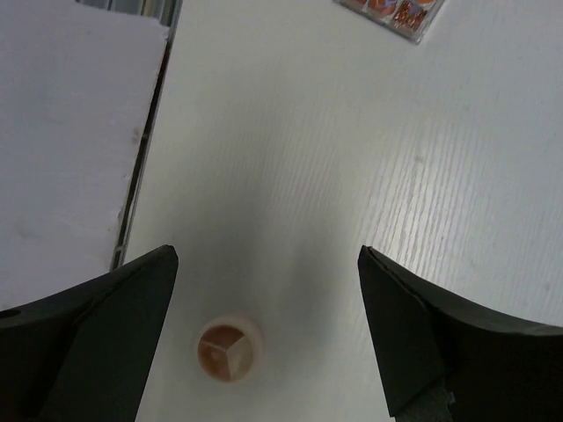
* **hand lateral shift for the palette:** Right: 10 centimetres
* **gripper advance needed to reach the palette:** 18 centimetres
